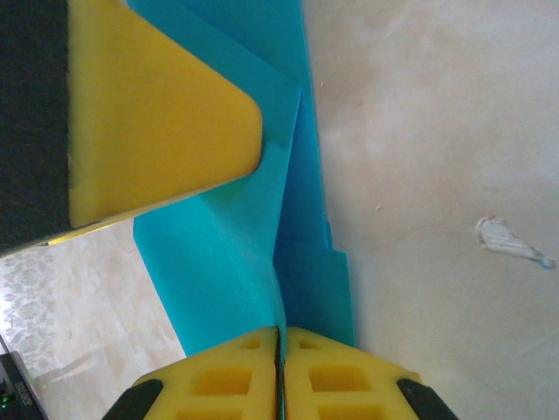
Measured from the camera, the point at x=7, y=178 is 4.7 cm away.
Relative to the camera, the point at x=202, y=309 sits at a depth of 12.4 cm.
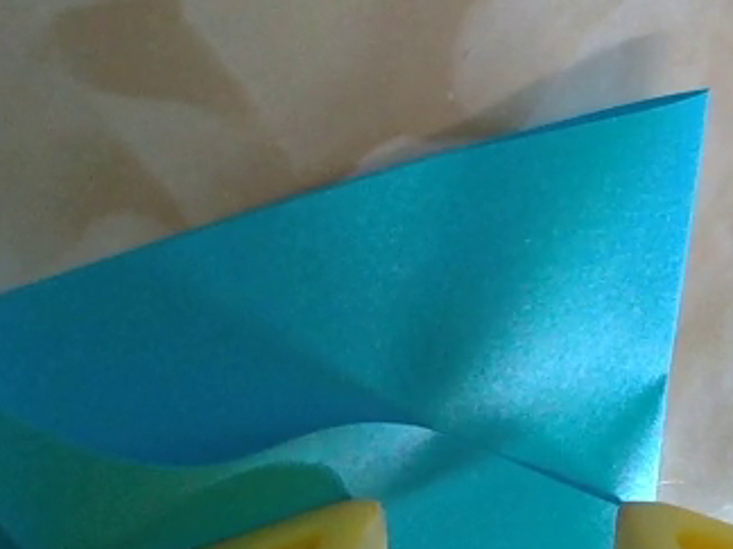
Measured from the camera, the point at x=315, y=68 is 7.3 cm away.
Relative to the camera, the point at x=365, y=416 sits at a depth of 8.6 cm.
